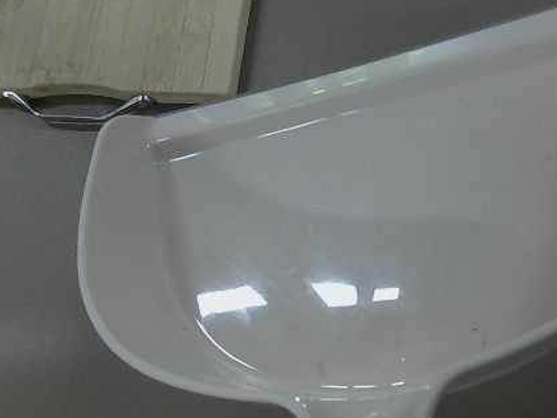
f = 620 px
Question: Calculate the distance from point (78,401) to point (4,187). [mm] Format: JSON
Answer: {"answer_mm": 169}

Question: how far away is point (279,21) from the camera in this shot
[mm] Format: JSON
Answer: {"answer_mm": 465}

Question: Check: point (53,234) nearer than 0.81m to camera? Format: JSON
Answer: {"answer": true}

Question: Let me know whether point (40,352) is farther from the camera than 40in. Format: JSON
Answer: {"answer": false}

